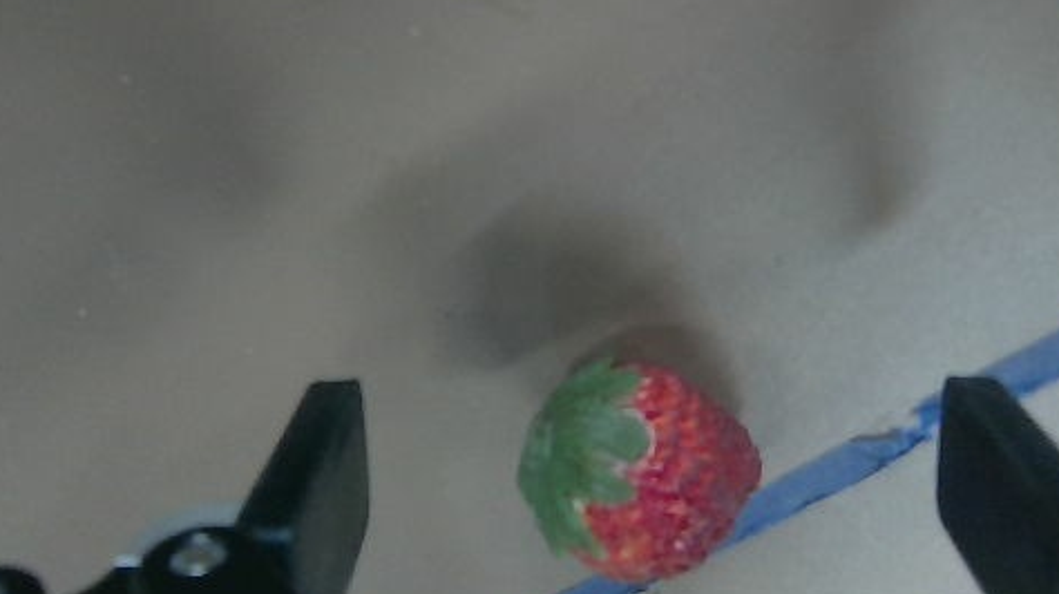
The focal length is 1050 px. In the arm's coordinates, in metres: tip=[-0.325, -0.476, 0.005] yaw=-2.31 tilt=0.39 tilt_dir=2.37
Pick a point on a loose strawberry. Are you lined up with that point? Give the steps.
Loose strawberry: pixel (640, 472)
Going straight down, the gripper lands at: (649, 411)
Error right in the picture ~ -0.003 m
Error up in the picture ~ 0.003 m
Picture right, in the arm's axes = (cos(yaw), sin(yaw)) = (cos(-2.31), sin(-2.31)) = (-0.674, -0.739)
Picture up, in the arm's axes = (-sin(yaw), cos(yaw)) = (0.739, -0.674)
Move = error right * picture right + error up * picture up = -0.003 * (-0.674, -0.739) + 0.003 * (0.739, -0.674) = (0.004, 0.000) m
Target = tip + move = (-0.325, -0.476) + (0.004, 0.000) = (-0.321, -0.476) m
Distance to move = sqrt(0.004**2 + 0.000**2) = 0.004 m
Lined up (within 0.02 m)? 0.004 < 0.02, so yes
